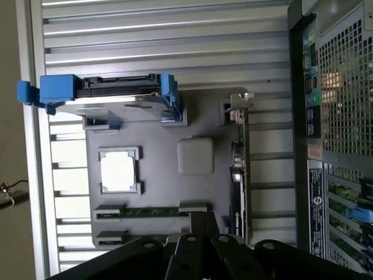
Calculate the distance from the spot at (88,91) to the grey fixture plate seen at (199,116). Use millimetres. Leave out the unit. 172
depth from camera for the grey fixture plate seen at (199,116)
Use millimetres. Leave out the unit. 343
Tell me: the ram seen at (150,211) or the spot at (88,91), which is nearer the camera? spot at (88,91)
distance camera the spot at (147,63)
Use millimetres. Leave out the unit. 355
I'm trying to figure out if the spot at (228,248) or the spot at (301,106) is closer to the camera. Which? spot at (228,248)
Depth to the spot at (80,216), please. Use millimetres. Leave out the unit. 362
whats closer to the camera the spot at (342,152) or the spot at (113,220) spot at (342,152)
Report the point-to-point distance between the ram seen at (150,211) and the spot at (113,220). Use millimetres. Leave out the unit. 47
